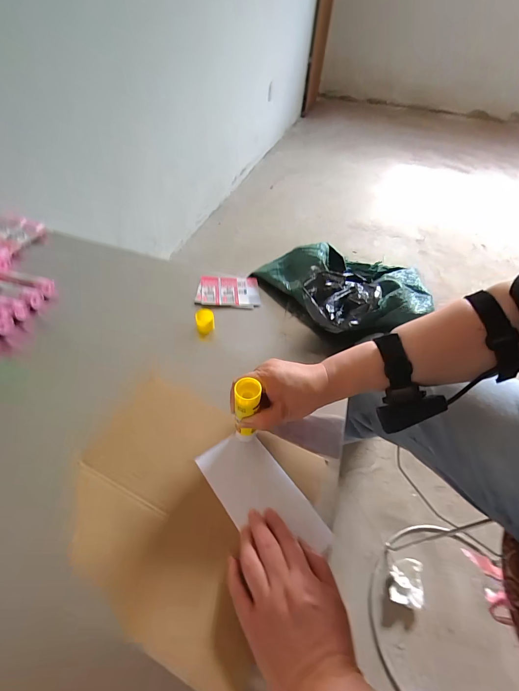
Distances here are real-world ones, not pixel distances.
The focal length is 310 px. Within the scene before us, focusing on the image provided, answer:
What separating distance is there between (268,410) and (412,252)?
183.5 centimetres

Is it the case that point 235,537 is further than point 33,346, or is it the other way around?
point 33,346

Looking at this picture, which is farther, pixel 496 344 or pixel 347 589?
pixel 347 589

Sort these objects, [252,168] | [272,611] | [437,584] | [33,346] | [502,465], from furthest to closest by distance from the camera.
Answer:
[252,168], [437,584], [33,346], [502,465], [272,611]

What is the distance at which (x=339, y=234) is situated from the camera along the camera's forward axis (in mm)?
2038

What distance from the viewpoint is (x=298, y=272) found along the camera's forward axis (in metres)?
0.606

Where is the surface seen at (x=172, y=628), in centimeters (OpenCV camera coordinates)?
(-7.8, 25.5, 27.5)

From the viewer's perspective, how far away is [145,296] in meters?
0.742

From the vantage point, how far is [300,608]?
264 mm

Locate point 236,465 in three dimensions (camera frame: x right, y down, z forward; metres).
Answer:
(-0.028, 0.148, 0.377)

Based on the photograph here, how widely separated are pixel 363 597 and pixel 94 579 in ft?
2.153

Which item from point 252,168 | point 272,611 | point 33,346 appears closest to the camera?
point 272,611

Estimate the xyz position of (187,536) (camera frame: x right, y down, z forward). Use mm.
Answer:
(-77, 205, 327)

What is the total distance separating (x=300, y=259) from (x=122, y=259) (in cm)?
39.6

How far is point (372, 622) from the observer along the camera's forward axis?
66.0cm

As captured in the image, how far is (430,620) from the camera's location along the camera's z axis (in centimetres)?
67.5

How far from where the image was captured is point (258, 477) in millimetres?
371

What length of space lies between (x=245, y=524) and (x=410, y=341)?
0.272 m

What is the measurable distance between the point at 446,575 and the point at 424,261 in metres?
1.530

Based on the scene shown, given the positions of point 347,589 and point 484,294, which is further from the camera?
point 347,589

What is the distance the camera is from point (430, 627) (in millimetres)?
666

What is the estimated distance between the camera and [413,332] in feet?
1.127

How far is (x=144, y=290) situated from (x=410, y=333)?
1.982 ft
